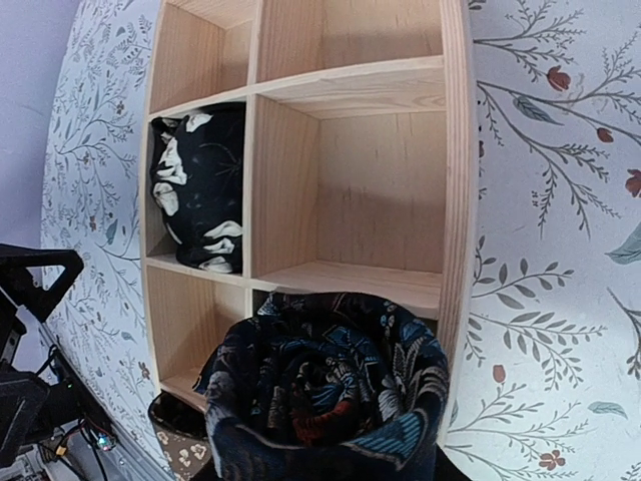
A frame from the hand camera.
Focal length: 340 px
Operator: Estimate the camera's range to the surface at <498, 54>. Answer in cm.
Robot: 12.3 cm
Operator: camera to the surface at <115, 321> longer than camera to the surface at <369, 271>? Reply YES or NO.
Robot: YES
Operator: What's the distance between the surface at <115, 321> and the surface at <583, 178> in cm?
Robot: 38.6 cm
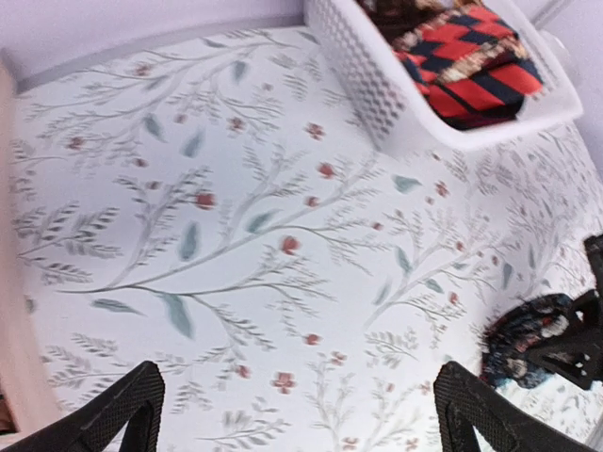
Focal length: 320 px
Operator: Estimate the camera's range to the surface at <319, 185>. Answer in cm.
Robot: 26.9 cm
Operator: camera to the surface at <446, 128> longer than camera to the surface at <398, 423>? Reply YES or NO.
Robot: NO
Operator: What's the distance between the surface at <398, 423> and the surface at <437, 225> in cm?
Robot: 18.7 cm
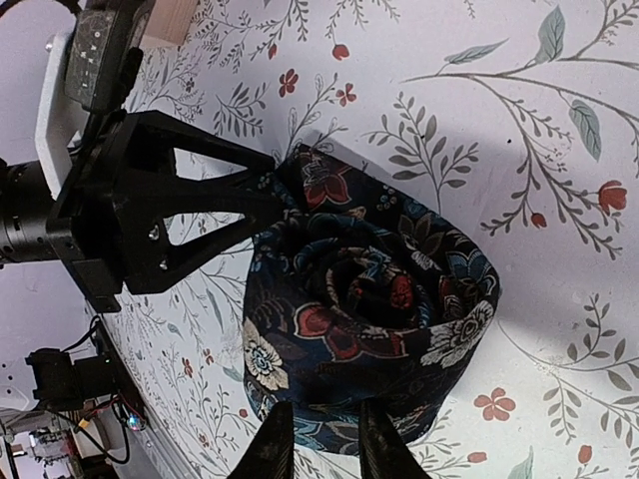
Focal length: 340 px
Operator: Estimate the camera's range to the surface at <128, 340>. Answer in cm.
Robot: 38.8 cm
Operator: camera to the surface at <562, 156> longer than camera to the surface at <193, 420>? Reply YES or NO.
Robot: NO
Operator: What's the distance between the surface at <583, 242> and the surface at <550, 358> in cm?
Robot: 4.5 cm
